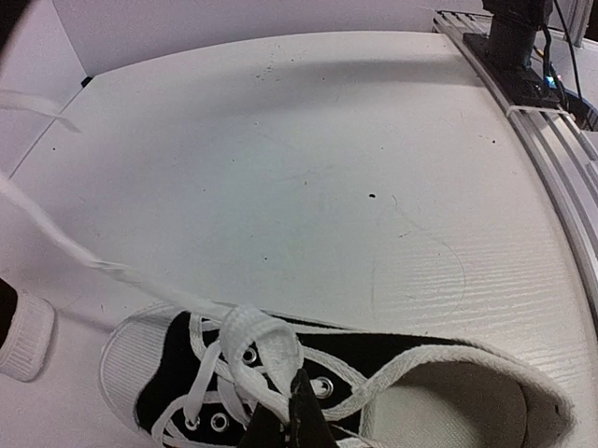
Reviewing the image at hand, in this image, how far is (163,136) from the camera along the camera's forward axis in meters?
0.343

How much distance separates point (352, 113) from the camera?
0.315 m

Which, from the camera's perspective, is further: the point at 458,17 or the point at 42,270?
the point at 458,17

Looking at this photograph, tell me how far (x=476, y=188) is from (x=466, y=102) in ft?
0.452

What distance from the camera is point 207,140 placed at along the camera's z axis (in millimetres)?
323

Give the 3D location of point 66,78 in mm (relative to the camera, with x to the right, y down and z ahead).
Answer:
(-492, -306, 532)

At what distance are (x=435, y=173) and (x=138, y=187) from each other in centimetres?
28.1

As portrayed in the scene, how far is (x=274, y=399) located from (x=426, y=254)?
167mm

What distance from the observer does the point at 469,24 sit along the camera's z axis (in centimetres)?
42.1

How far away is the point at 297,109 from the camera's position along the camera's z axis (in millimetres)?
332

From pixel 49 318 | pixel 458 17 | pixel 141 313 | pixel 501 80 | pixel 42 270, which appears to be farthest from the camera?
pixel 458 17

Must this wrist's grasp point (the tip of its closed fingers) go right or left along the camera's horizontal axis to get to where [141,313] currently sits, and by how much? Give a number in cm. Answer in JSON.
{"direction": "left", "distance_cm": 8.9}

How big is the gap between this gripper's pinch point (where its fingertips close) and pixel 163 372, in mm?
87

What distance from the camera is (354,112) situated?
0.316 meters

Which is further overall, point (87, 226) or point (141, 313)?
point (87, 226)

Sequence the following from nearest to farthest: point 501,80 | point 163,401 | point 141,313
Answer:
point 163,401 → point 141,313 → point 501,80

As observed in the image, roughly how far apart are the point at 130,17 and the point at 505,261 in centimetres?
70.6

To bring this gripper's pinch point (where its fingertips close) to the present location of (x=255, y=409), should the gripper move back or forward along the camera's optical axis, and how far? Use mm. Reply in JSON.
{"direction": "back", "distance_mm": 25}

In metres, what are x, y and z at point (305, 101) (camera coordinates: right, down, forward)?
(0.016, -0.131, 0.341)

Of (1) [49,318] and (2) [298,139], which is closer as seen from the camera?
(1) [49,318]

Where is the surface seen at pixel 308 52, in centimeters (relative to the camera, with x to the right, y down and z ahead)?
(2.6, -24.4, 42.5)

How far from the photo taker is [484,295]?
180 mm

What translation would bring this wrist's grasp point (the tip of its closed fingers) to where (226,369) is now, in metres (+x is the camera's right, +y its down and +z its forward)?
(-0.030, 0.018, 0.040)

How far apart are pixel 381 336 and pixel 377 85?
1.017 ft

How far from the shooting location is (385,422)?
4.77 inches

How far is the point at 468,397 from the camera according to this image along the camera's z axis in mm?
117

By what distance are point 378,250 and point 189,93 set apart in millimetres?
335
